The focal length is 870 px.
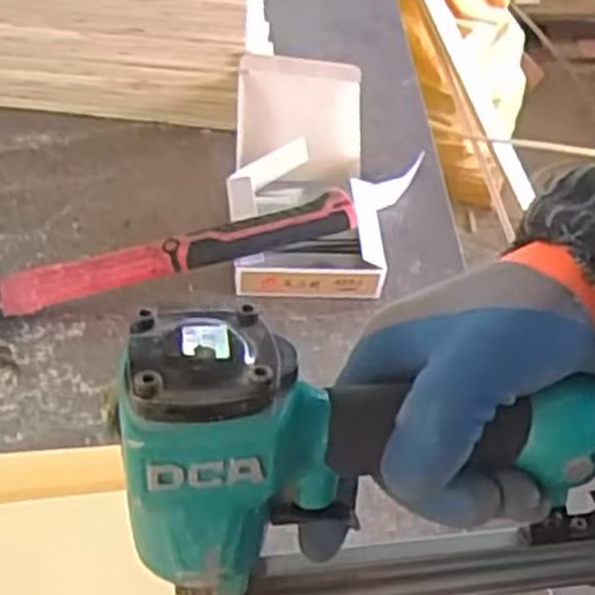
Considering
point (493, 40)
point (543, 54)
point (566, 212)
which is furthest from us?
point (543, 54)

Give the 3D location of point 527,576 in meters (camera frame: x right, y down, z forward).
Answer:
(0.106, 0.128, 0.387)

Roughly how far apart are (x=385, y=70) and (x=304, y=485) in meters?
0.74

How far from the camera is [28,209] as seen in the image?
79.4 centimetres

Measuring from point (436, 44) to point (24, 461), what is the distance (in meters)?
1.44

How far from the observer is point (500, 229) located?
198.2 centimetres

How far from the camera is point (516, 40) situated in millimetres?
1873

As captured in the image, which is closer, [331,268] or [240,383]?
[240,383]

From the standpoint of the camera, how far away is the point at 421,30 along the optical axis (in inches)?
66.28

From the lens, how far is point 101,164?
2.764ft

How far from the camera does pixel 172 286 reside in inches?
28.20

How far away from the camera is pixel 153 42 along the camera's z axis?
2.788ft

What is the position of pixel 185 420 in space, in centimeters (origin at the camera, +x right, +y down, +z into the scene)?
(-3.6, 4.0, 28.3)

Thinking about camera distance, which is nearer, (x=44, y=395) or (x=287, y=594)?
(x=287, y=594)

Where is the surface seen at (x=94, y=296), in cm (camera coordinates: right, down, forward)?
(-16.1, 0.0, 69.9)

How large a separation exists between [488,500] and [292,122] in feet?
1.92

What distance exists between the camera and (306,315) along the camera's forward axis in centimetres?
71.1

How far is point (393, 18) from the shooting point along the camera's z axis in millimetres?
1070

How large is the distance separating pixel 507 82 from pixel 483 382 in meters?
1.67

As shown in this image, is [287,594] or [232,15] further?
[232,15]

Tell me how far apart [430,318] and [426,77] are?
147.2 cm

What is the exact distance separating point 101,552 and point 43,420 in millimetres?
225

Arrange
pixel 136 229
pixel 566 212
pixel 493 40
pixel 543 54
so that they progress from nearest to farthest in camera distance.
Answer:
pixel 566 212 < pixel 136 229 < pixel 493 40 < pixel 543 54
